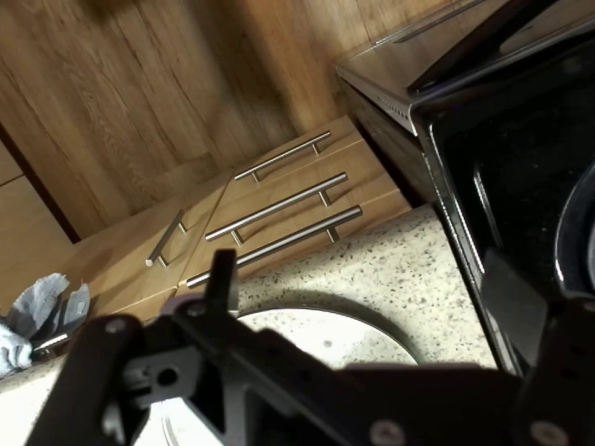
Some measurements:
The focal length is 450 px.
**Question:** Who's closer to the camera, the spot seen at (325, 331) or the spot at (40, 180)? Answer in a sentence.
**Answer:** In the depth comparison of the spot seen at (325, 331) and the spot at (40, 180), the closer one is the spot seen at (325, 331).

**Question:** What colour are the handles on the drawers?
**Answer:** Silver

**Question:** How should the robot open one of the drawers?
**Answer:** Grip the middle of the bar handle and pull it straight out slowly.

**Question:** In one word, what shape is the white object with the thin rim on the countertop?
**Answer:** Round

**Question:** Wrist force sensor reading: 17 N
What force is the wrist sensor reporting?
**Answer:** 17 N

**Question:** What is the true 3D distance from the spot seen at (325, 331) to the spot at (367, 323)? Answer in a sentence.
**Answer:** distance from the spot seen at (325, 331) to the spot at (367, 323) is roughly 41 millimetres

